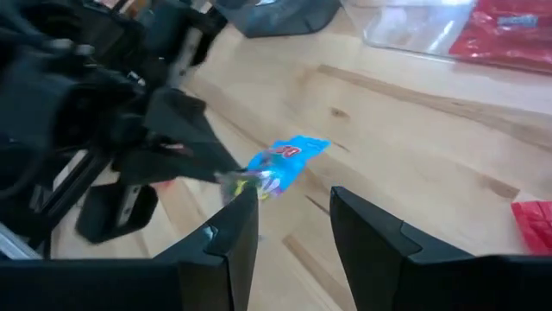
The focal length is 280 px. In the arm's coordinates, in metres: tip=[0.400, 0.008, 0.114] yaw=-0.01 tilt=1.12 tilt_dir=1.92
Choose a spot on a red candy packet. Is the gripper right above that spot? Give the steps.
Red candy packet: at (531, 212)
Spot straight below the gripper: (394, 269)
Gap right in the picture ≈ 0.083 m
Gap up in the picture ≈ 0.020 m
Picture right, in the arm's axes = (cos(yaw), sin(yaw)) = (cos(-0.01), sin(-0.01)) = (1.000, -0.010)
Picture up, in the arm's axes = (-sin(yaw), cos(yaw)) = (0.010, 1.000)
Move = gap right × picture right + gap up × picture up = 0.083 × (1.000, -0.010) + 0.020 × (0.010, 1.000) = (0.083, 0.019) m
New position = tip + move = (0.400, 0.008) + (0.083, 0.019) = (0.483, 0.027) m
Length of the move = √(0.083² + 0.019²) = 0.085 m
Lined up (within 0.02 m)? 0.085 ≥ 0.02, so no
